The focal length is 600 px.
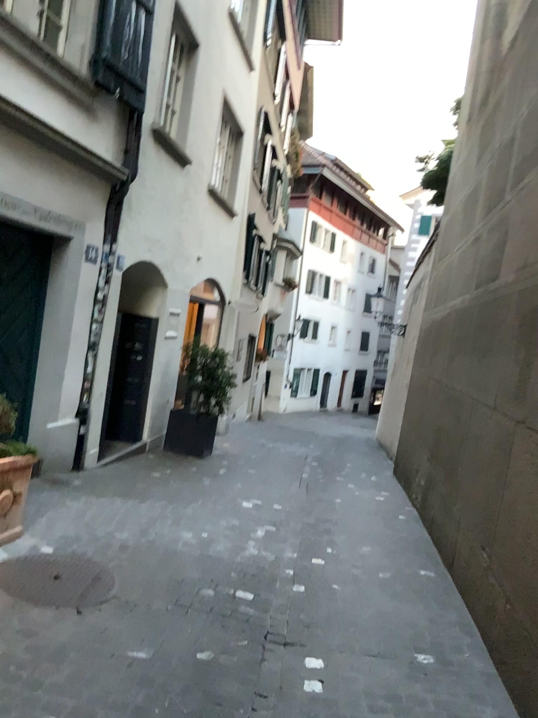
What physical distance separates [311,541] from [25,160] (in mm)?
3795

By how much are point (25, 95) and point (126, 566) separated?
11.0 ft

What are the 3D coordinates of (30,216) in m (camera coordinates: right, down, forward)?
(-1.87, -1.07, 4.75)

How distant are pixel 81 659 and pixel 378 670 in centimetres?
142

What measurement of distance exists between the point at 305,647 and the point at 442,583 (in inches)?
64.4

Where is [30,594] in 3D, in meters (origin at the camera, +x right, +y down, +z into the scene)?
(-1.24, 1.27, 3.14)

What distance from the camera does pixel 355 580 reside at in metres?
4.19

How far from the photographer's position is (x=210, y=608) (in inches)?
133

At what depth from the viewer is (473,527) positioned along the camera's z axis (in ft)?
13.4

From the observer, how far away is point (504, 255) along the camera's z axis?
185 inches

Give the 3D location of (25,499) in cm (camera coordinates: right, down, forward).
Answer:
(-192, 117, 475)

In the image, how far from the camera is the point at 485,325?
4910 millimetres

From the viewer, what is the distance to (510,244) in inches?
180

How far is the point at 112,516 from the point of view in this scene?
472 cm

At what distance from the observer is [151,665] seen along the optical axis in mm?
2674

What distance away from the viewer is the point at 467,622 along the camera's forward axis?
3695 mm
